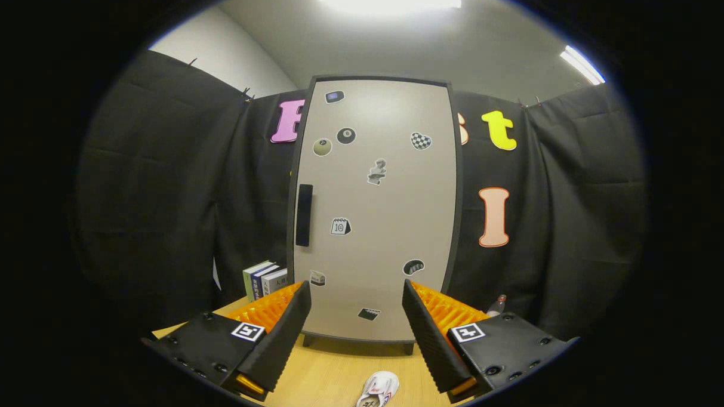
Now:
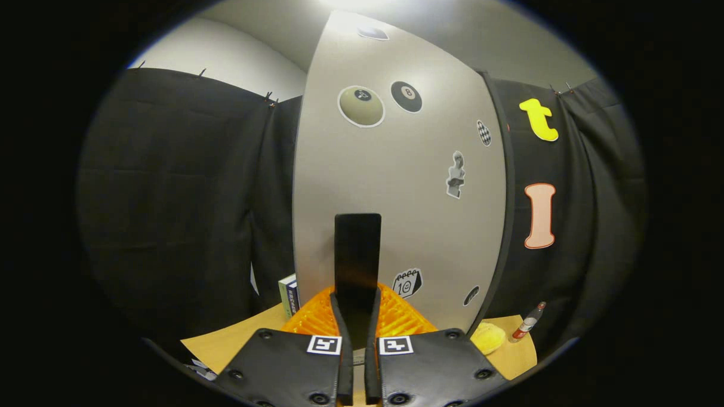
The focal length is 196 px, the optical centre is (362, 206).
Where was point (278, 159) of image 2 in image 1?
[251, 158]
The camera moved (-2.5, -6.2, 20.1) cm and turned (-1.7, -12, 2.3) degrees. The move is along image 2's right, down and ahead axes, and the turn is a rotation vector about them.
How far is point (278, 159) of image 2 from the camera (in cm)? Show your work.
In image 1: (251, 158)
Lens distortion: too large to triangulate
Depth by eye ≈ 87.4 cm
